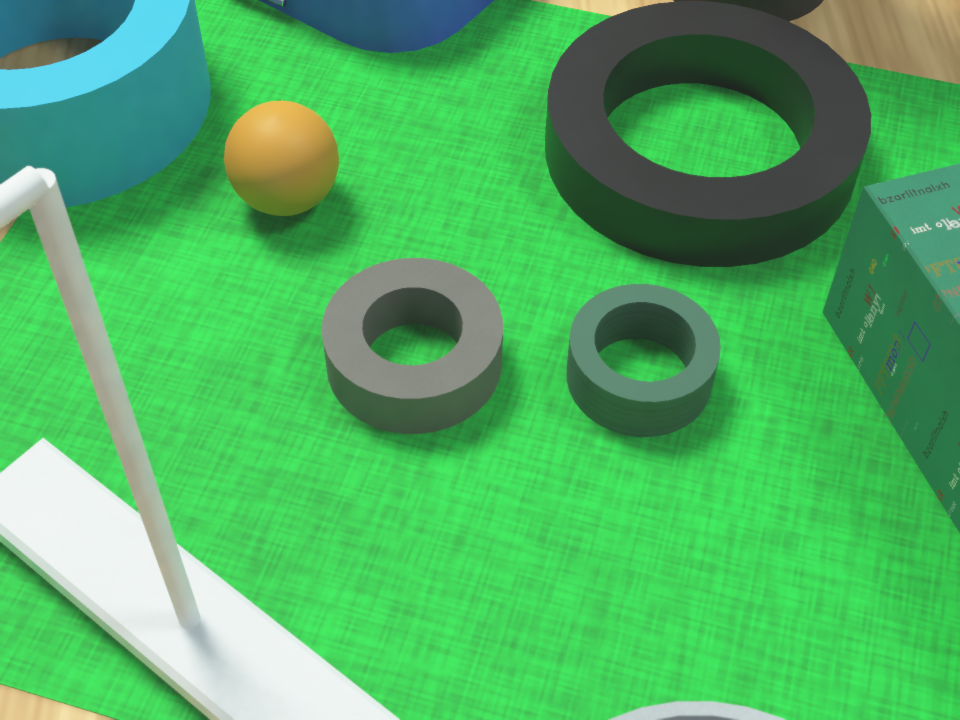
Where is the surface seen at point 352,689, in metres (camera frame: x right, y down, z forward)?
(-0.034, 0.088, 0.366)

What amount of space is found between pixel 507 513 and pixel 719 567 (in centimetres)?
6.5

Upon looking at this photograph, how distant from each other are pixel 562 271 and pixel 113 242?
158 mm

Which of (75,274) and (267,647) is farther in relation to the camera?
(267,647)

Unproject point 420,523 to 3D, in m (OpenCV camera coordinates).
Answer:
(-0.018, 0.049, 0.412)

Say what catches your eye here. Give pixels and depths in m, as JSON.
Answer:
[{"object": "ball", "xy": [281, 158], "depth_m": 0.458}]

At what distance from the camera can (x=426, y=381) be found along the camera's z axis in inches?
16.55

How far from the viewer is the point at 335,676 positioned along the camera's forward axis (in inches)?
14.50

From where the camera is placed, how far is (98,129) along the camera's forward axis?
0.470 metres

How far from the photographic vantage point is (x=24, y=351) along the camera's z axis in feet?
1.477

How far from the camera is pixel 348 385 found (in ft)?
1.390

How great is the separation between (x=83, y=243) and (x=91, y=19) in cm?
11.2

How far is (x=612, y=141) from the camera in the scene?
1.572 feet

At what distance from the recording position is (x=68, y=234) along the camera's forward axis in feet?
0.830

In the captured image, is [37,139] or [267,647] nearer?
[267,647]

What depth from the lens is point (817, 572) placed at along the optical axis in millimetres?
403

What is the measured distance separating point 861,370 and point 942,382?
48mm

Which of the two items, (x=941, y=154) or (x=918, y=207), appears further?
(x=941, y=154)
